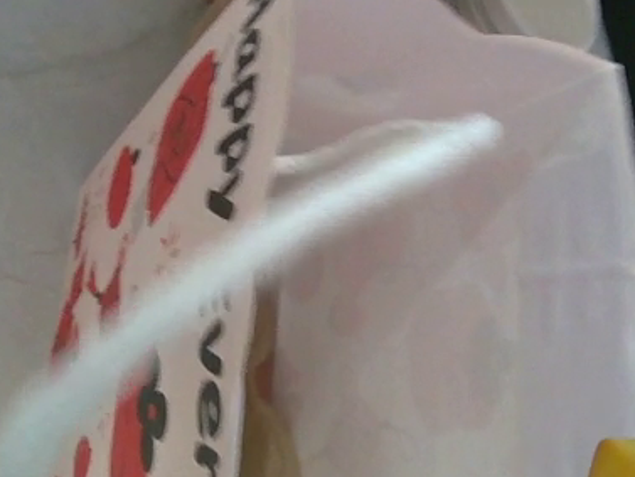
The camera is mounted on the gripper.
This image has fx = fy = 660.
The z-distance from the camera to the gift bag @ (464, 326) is 10.0 inches.
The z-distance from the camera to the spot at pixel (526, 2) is 15.5 inches.
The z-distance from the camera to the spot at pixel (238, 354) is 5.4 inches.
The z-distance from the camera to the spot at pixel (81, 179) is 14.9 inches.
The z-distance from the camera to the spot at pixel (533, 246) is 9.1 inches.
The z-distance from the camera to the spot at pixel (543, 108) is 8.7 inches.
